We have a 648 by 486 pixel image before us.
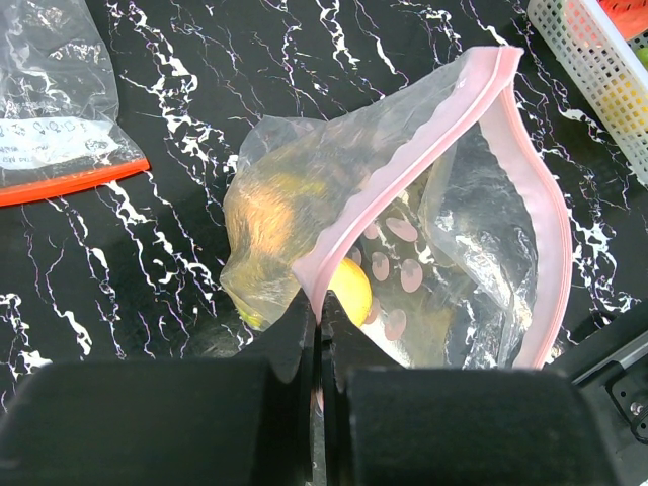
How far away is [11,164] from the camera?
16.43 inches

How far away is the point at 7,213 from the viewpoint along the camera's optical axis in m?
0.43

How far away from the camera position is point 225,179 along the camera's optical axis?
45.4cm

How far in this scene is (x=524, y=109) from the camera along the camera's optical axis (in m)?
0.49

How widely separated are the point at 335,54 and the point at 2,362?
1.673 ft

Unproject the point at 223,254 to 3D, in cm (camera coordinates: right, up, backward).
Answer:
(-11.5, -0.9, -44.3)

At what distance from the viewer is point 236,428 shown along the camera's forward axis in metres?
0.03

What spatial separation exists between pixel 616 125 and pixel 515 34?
166 millimetres

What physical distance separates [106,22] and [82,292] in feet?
1.05

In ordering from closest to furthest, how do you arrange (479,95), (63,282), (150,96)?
(479,95) → (63,282) → (150,96)

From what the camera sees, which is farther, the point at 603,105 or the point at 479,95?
the point at 603,105

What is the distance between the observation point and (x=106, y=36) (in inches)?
18.39

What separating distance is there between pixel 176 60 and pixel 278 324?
0.47 m

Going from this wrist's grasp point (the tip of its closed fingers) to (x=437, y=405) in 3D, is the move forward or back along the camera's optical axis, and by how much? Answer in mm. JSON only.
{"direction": "back", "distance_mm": 116}

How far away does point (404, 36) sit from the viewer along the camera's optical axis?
48.9cm

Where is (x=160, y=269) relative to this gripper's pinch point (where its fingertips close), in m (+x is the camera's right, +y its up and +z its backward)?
(-0.181, -0.006, -0.288)

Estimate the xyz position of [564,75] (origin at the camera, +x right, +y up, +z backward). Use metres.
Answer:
(0.303, 0.217, -0.495)

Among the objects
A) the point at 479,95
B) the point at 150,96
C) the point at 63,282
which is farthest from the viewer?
the point at 150,96

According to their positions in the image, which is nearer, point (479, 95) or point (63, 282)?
point (479, 95)

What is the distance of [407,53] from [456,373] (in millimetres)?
525

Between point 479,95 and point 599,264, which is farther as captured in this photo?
point 599,264

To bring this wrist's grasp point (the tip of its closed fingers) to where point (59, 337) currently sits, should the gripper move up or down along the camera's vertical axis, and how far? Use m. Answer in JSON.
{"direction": "down", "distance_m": 0.079}

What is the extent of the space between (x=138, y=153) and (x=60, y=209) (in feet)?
0.35

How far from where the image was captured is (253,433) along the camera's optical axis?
0.118ft

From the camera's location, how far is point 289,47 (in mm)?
479

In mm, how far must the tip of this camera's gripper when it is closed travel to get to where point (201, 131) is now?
375

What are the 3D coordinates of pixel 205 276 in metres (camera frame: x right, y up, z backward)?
(-0.134, -0.034, -0.439)
